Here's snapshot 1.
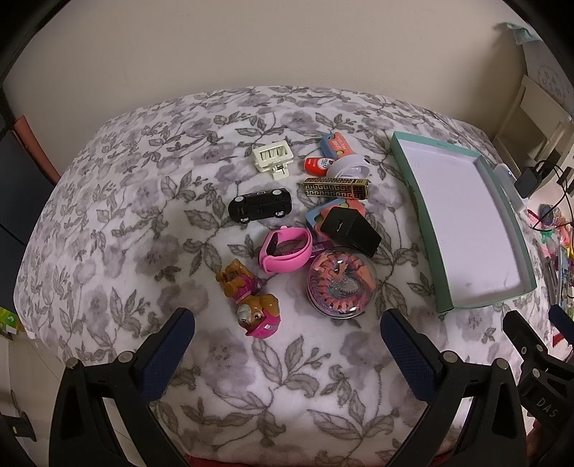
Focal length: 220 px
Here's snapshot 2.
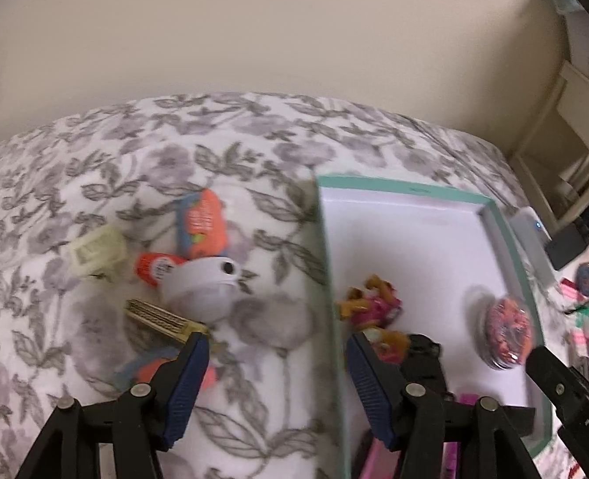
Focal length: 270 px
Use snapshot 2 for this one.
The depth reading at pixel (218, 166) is 0.276 m.
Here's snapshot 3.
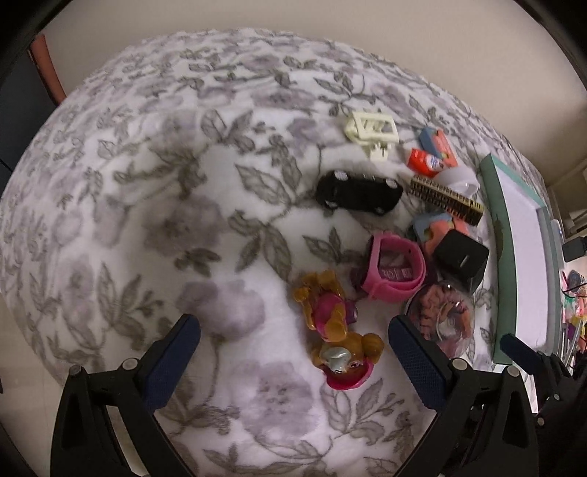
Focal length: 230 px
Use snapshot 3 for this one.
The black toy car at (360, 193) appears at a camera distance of 0.165 m.
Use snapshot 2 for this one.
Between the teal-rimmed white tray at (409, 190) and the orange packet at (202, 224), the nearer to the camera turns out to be the orange packet.
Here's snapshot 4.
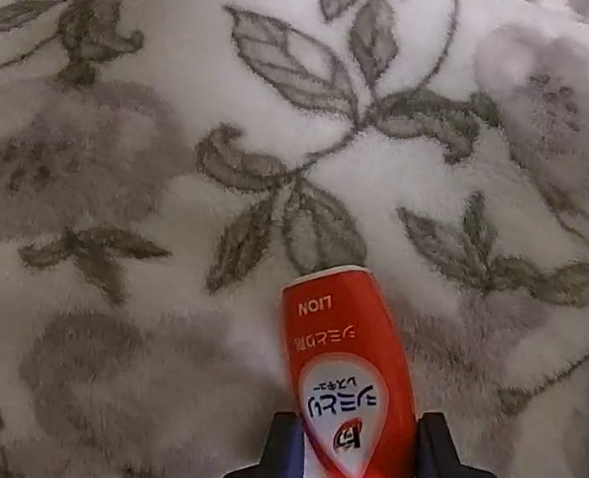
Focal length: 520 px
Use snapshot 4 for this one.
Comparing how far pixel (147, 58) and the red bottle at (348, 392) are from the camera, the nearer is the red bottle at (348, 392).
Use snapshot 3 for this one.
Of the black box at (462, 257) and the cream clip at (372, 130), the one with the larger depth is the cream clip.
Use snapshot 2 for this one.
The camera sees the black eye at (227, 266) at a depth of 0.172 m.
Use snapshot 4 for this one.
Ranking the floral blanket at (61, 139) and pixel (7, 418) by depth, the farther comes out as the floral blanket at (61, 139).
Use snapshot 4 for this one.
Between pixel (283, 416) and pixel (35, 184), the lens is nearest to pixel (283, 416).
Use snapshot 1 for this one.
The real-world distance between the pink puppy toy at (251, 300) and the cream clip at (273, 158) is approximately 0.192 m.
